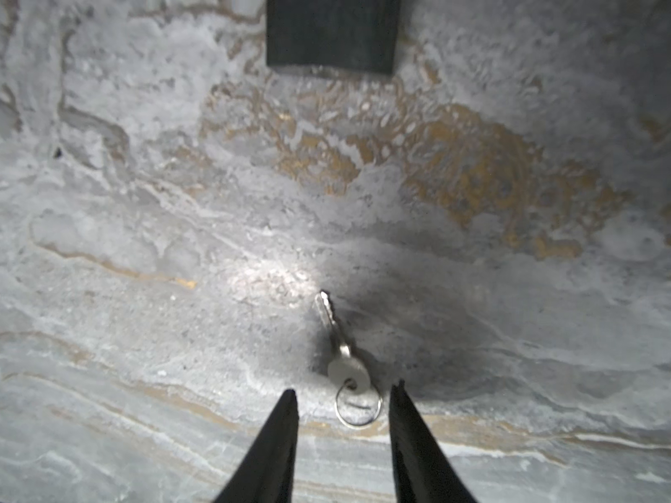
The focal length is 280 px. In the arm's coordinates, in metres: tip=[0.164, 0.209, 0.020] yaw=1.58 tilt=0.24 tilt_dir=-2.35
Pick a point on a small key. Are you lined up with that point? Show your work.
Small key: pixel (348, 372)
Going straight down, the gripper lands at: (346, 376)
Offset right in the image ≈ 0.001 m
Offset up in the image ≈ 0.001 m
Image right, in the arm's axes = (cos(yaw), sin(yaw)) = (cos(1.58), sin(1.58)) = (-0.009, 1.000)
Image up, in the arm's axes = (-sin(yaw), cos(yaw)) = (-1.000, -0.009)
Move = offset right × image right + offset up × image up = 0.001 × (-0.009, 1.000) + 0.001 × (-1.000, -0.009) = (-0.001, 0.001) m
New position = tip + move = (0.164, 0.209) + (-0.001, 0.001) = (0.163, 0.210) m
Distance to move = √((-0.001)² + 0.001²) = 0.001 m
Lined up (within 0.02 m)? 0.001 < 0.02, so yes
